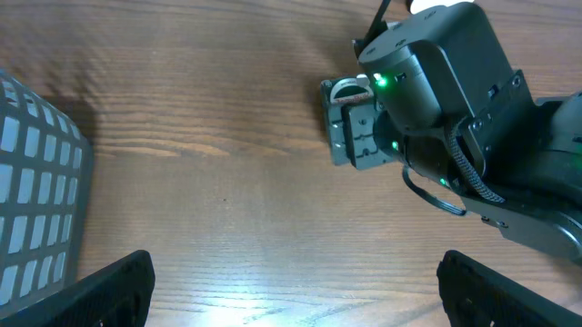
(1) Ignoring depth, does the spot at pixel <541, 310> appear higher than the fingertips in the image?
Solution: No.
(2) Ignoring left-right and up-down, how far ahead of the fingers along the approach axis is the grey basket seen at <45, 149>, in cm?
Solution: I'd say 15.7 centimeters.
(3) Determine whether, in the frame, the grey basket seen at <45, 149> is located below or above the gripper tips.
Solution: In the frame, the grey basket seen at <45, 149> is above the gripper tips.
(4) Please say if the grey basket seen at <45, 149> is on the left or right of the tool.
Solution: left
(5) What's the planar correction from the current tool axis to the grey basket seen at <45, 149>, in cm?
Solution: You'd move 21.0 centimeters left and 2.5 centimeters down.
